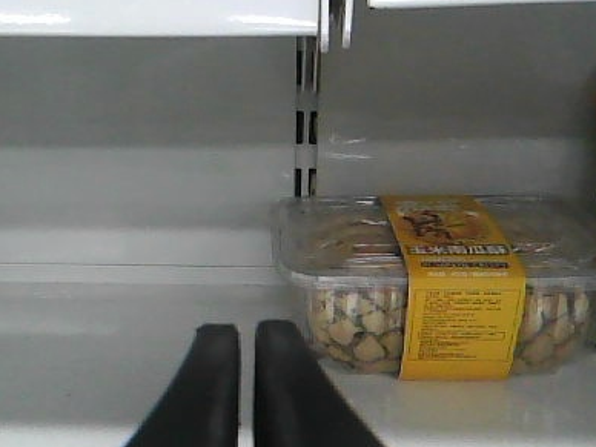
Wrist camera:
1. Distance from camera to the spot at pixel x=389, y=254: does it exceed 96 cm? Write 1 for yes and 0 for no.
0
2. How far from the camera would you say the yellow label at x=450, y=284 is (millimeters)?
493
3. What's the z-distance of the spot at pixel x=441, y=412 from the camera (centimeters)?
51.3
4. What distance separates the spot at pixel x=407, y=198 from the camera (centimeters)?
62.3
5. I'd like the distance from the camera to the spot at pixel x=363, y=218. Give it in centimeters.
58.2
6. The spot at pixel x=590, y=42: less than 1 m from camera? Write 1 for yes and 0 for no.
1
